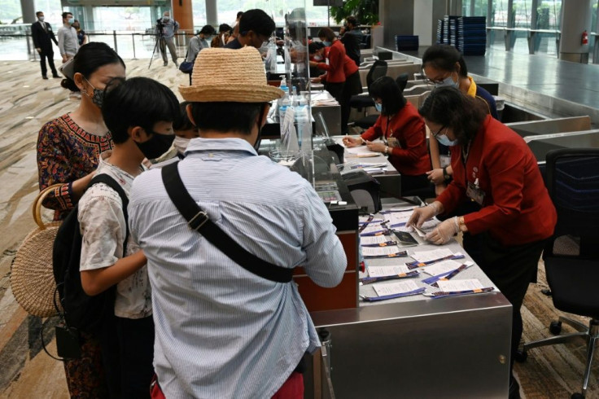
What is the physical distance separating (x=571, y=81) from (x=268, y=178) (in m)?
6.75

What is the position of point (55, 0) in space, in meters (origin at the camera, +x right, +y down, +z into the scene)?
(-12.10, -9.88, 29.17)

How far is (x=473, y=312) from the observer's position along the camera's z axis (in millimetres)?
2080

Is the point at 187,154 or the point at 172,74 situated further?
the point at 172,74

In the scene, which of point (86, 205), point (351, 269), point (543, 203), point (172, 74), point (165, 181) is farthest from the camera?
point (172, 74)

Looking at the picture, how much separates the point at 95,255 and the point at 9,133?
8241mm

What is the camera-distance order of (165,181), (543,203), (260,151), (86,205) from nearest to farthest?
(165,181)
(86,205)
(543,203)
(260,151)

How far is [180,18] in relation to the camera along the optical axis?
74.6 ft

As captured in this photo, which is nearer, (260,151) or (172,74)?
(260,151)

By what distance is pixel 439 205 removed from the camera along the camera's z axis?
278 centimetres

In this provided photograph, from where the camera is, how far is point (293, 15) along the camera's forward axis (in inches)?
134

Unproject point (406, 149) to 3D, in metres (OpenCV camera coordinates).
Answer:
(0.80, -0.37, 4.38)

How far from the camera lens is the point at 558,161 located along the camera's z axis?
278 centimetres

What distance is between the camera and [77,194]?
1.99 m

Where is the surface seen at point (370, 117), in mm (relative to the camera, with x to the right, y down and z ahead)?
(907, -1042, 7488)

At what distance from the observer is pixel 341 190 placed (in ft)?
7.15

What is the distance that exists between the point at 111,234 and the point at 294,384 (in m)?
0.62

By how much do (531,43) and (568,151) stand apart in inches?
452

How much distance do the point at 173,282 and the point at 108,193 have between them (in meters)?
0.44

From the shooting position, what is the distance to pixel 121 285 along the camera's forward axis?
168 centimetres

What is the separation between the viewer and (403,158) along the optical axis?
14.3 ft

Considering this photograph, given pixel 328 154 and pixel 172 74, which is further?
pixel 172 74

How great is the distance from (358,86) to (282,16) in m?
2.66
